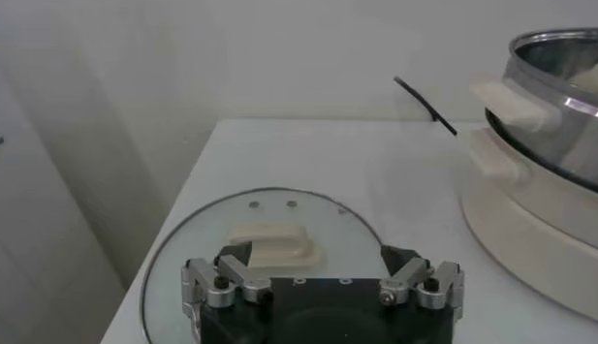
Operator: Range to the steamer @ column 560, row 101? A rough figure will do.
Robot: About 27 centimeters.
Operator: How far from the camera would you say point column 27, row 19 is? A rough figure will do.
Robot: About 56 centimeters.
Operator: I wonder if point column 554, row 268 is further away from the camera than point column 486, row 39.
Robot: No.
Operator: Depth to point column 282, row 28, please. A rough figure will do.
Robot: About 56 centimeters.
